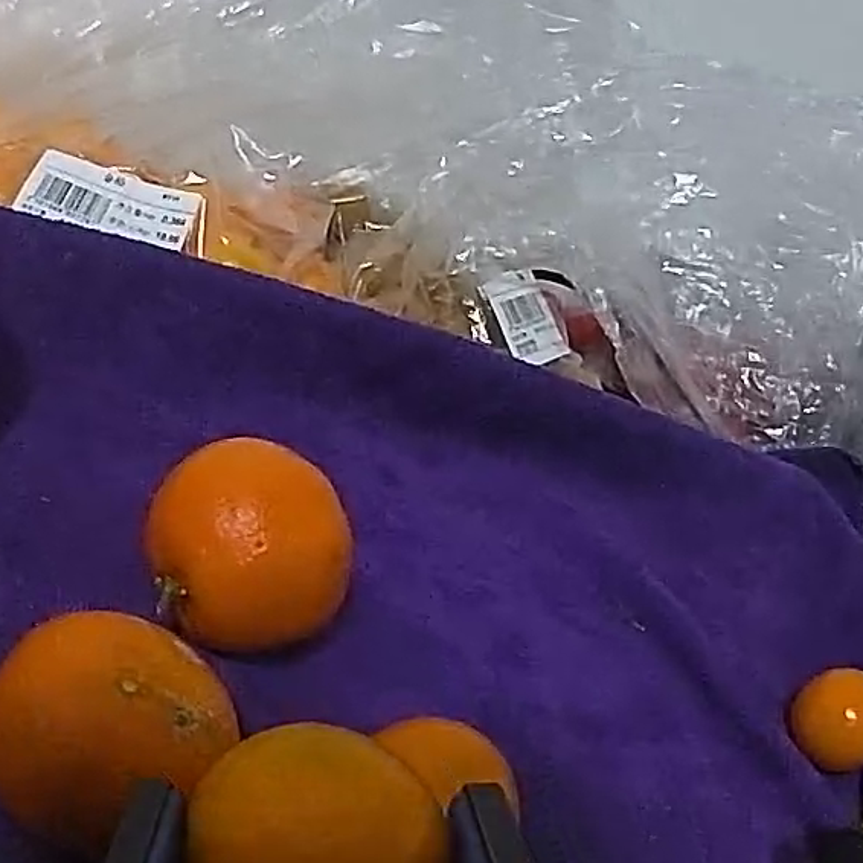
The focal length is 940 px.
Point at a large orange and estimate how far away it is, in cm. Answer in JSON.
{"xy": [98, 706], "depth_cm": 13.3}
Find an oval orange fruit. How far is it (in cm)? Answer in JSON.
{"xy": [250, 548], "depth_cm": 17.0}
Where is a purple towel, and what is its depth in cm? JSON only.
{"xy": [598, 581], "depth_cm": 27.2}
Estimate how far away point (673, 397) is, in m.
0.352
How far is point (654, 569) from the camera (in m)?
0.290
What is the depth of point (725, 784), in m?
0.226
